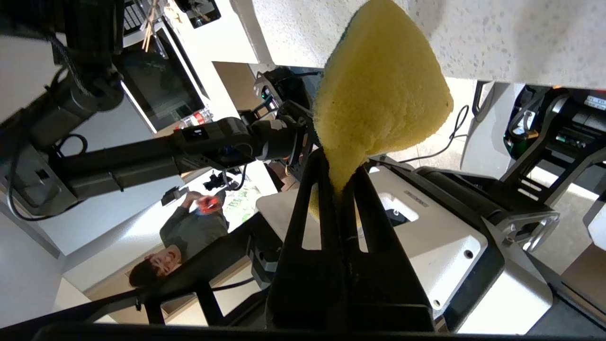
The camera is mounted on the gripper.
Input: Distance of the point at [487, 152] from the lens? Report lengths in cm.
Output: Around 101.4 centimetres.
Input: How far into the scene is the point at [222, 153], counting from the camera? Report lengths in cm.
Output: I'd estimate 57.2 centimetres.
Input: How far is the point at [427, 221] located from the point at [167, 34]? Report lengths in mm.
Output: Around 1223 millimetres, point to point.
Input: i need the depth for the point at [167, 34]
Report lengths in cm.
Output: Maybe 118.9 centimetres.
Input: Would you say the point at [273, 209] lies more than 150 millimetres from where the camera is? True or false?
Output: True.
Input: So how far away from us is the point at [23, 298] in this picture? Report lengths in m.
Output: Looks like 2.234 metres.
